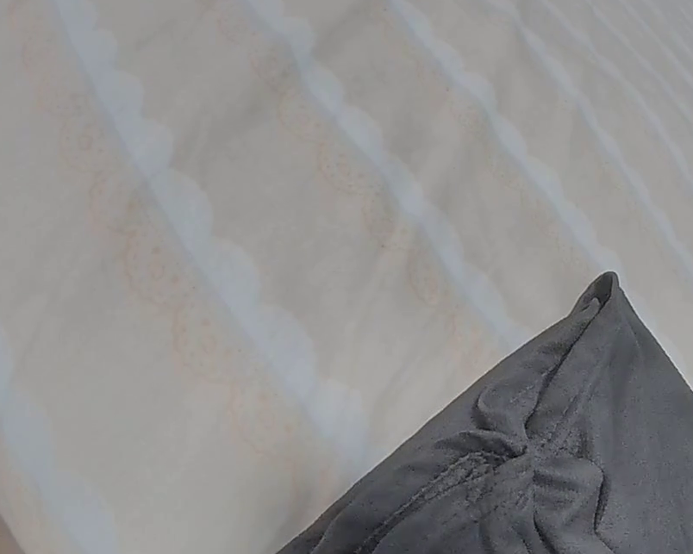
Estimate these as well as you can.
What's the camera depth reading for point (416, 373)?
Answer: 0.151 metres
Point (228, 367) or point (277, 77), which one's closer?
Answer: point (228, 367)
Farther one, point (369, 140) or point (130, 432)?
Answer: point (369, 140)
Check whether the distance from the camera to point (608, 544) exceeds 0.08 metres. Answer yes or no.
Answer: yes
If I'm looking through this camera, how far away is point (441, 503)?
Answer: 0.127 metres
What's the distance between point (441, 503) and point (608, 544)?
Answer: 0.071 metres
